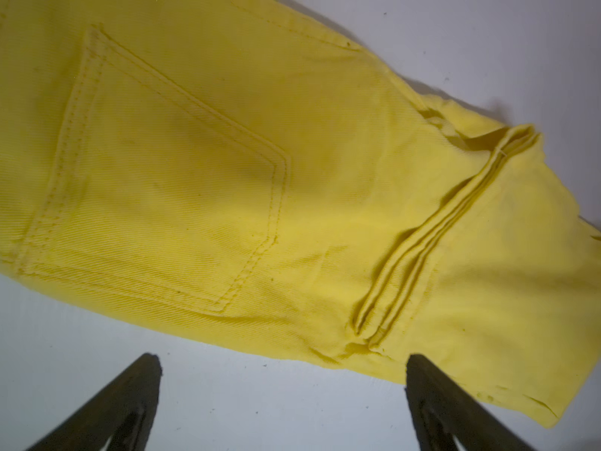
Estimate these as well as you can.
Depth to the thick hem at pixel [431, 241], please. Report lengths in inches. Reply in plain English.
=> Seen from the camera, the thick hem at pixel [431, 241] lies at a depth of 8.6 in.
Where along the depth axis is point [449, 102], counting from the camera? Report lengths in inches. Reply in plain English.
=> Seen from the camera, point [449, 102] lies at a depth of 8.1 in.
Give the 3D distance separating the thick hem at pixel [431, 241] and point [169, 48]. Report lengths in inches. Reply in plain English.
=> In the real scene, the thick hem at pixel [431, 241] and point [169, 48] are separated by 9.0 in, point to point.
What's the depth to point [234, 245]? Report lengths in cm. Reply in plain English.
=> Measured from the camera, point [234, 245] is 17.2 cm away.
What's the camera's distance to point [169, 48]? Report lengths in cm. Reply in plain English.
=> Point [169, 48] sits 13.9 cm from the camera.
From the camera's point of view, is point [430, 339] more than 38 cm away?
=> no
